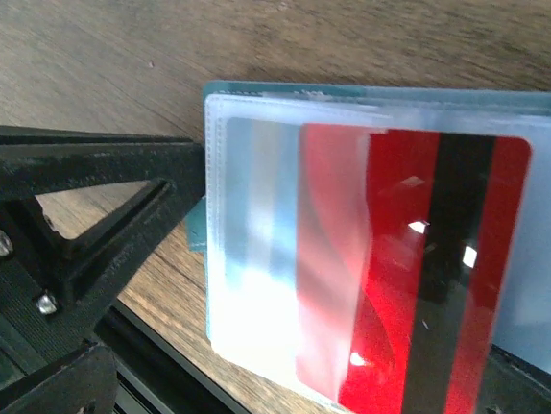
The gripper's remaining advance to be level with the red credit card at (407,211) is 1.1 cm.
With the gripper as reference, the red credit card sits to the right.
For the fingers to point right at the red credit card, the wrist-cam view says move up.
